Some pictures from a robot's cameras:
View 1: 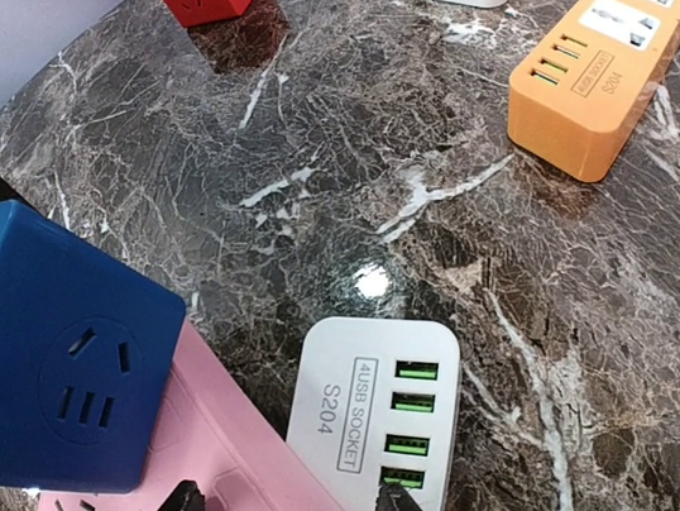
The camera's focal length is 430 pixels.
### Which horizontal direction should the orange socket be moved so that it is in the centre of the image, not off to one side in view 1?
left

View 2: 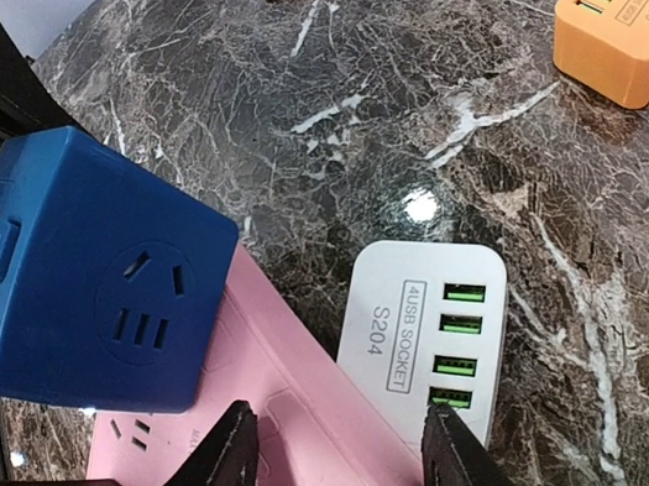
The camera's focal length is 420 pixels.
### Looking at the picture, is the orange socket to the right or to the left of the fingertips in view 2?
right

